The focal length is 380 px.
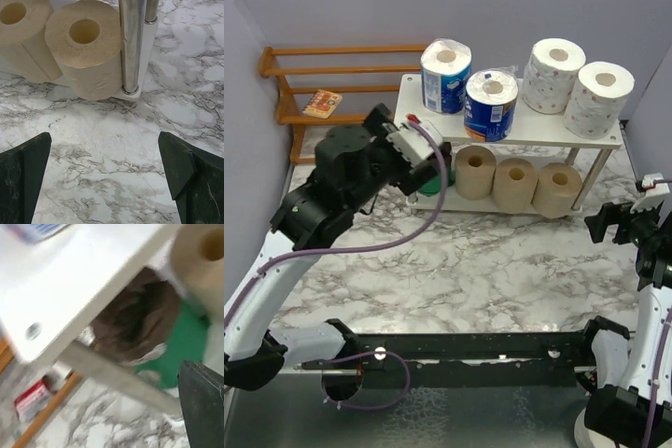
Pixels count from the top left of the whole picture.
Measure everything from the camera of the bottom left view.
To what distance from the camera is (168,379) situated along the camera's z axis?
473mm

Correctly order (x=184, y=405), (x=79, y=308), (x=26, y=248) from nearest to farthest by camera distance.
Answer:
(x=184, y=405)
(x=79, y=308)
(x=26, y=248)

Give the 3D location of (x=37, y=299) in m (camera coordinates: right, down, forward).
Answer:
(-0.057, -0.027, 0.281)

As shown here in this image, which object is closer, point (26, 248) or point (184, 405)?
point (184, 405)

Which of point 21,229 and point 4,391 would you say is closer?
point 21,229

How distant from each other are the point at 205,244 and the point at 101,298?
0.231m

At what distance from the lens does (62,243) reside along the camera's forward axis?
0.951 ft

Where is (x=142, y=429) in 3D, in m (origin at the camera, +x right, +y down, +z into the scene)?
(0.045, 0.140, 0.582)

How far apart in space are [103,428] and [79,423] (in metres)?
0.049

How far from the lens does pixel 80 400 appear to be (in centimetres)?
65.7

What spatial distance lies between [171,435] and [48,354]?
34.5cm

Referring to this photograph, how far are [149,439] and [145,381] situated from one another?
0.207 metres

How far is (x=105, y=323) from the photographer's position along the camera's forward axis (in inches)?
17.07

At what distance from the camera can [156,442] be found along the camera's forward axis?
563 millimetres

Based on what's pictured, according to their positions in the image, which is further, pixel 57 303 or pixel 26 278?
pixel 26 278

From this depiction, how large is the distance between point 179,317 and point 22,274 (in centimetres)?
19.7

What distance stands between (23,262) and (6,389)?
499 millimetres

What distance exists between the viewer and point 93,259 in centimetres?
26.8

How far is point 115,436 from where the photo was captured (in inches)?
23.63

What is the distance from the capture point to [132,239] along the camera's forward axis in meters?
0.255

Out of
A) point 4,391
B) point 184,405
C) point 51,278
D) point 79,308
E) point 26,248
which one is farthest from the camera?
point 4,391

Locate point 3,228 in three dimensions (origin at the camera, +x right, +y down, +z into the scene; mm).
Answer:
(-101, -100, 340)

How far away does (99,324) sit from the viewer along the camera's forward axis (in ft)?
1.435
